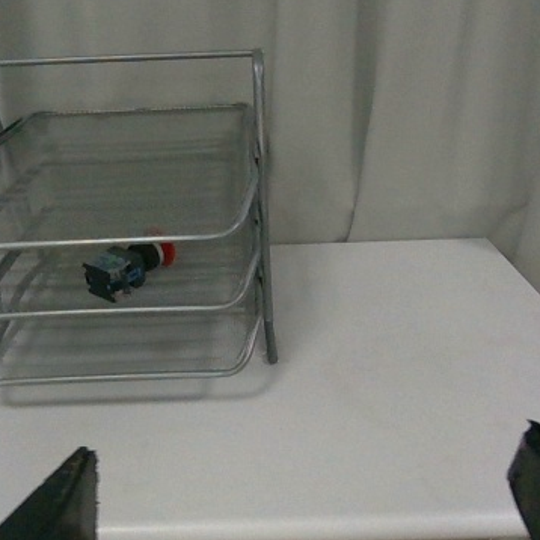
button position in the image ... <127, 267>
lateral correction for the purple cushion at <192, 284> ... no purple cushion in view
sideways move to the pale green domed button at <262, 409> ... pale green domed button not visible
